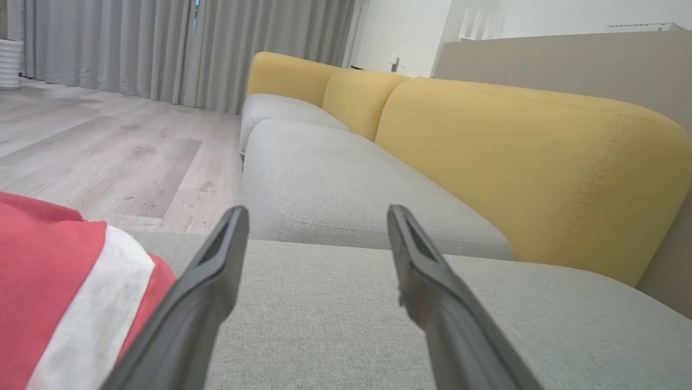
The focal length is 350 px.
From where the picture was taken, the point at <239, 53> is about 3.3 m away.
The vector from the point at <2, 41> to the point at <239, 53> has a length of 1.8 m.
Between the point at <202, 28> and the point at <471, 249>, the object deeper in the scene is the point at <202, 28>.
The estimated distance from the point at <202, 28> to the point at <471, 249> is 3.3 m.
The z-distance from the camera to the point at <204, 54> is 3.2 m.
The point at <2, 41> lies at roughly 2.1 m from the camera.
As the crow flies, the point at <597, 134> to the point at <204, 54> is 3.3 m.
